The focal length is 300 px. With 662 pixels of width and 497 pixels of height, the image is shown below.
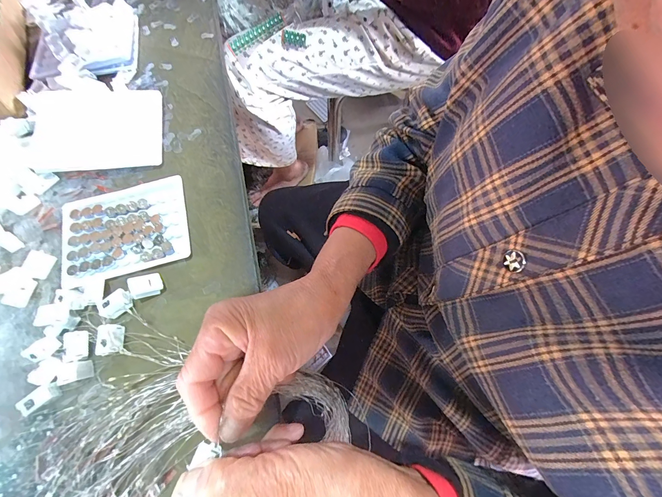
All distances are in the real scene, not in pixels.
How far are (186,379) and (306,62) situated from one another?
58.2cm

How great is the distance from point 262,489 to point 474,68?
29.0cm

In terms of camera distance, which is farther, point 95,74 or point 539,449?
point 95,74

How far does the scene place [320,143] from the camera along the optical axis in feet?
3.48

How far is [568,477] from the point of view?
156 millimetres

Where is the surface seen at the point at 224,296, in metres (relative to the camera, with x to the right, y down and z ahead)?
(-0.104, 0.047, 0.292)

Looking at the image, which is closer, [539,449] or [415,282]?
[539,449]

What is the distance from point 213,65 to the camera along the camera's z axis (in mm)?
390

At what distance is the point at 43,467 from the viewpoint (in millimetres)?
217

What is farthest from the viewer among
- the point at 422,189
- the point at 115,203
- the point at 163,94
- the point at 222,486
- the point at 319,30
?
the point at 319,30

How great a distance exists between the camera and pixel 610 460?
144mm

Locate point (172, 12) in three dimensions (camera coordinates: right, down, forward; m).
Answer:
(-0.230, -0.342, 0.432)

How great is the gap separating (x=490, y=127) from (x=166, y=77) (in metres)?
0.40

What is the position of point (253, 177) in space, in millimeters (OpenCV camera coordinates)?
(-279, -257, 1070)

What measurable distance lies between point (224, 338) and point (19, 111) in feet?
1.41

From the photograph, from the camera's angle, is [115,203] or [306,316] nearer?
[306,316]

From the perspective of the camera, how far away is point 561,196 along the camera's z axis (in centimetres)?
17.3

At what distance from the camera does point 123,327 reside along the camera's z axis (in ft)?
0.93

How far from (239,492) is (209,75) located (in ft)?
1.43

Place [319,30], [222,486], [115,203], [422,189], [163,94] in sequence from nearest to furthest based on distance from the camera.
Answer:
[222,486] < [422,189] < [115,203] < [163,94] < [319,30]

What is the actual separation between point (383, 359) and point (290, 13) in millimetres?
640

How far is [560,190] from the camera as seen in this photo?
0.17 meters

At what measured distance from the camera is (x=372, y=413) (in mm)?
383
